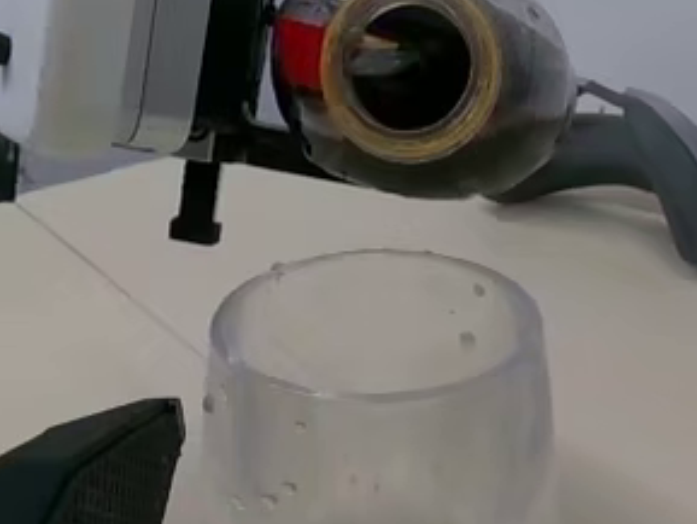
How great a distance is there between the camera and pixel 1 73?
0.191m

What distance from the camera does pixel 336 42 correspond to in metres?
0.169

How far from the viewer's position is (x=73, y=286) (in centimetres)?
57.7

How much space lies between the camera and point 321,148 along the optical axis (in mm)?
179

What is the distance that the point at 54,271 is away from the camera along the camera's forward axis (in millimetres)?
594

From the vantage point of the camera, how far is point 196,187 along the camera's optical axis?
24.1cm

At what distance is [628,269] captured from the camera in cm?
57.3

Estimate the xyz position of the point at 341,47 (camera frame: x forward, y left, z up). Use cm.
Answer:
(16.9, 0.1, 3.7)

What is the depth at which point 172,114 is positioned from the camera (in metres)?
0.197

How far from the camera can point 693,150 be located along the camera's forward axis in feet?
1.840

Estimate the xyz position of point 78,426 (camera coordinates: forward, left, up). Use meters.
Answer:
(0.090, 0.025, -0.016)

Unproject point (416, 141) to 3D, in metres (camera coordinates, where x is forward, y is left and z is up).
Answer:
(0.171, -0.012, 0.021)
